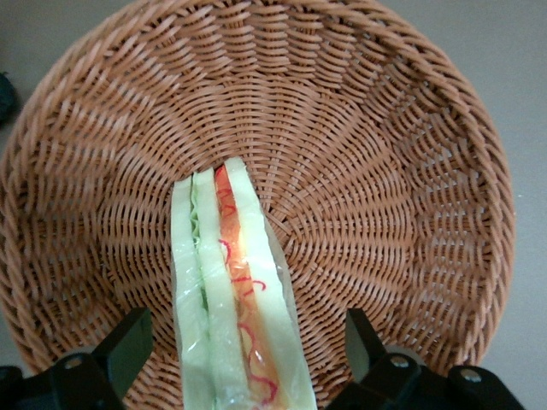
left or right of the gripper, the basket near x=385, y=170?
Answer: I'm going with right.
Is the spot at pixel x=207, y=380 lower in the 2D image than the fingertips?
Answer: Yes.
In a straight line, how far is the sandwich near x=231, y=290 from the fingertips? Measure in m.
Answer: The fingertips are 0.023m from the sandwich near x=231, y=290.
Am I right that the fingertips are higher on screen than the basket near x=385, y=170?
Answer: No.
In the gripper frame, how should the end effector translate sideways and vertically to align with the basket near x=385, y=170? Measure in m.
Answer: Shift 0.087m to the right and 0.068m up.
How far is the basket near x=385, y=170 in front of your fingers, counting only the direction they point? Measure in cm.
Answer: Estimated 7.1cm.
